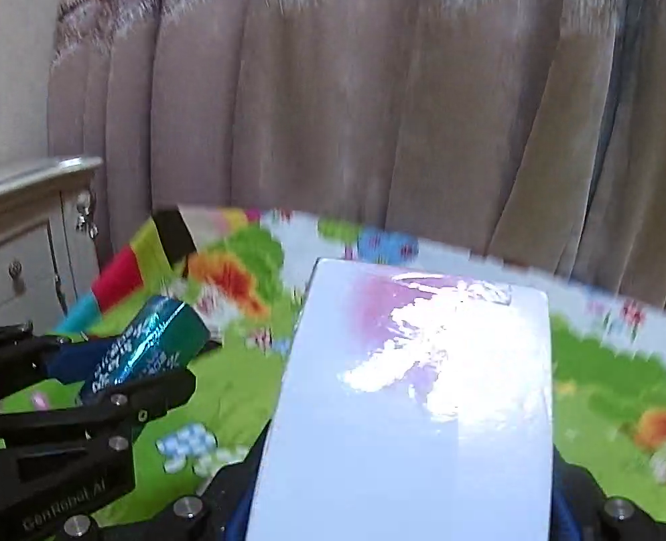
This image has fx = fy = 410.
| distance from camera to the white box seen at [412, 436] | 3.3 in |
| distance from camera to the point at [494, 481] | 2.9 in |
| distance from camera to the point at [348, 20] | 22.7 in |
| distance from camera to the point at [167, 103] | 25.9 in |
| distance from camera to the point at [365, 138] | 26.1 in |
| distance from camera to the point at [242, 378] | 16.3 in |
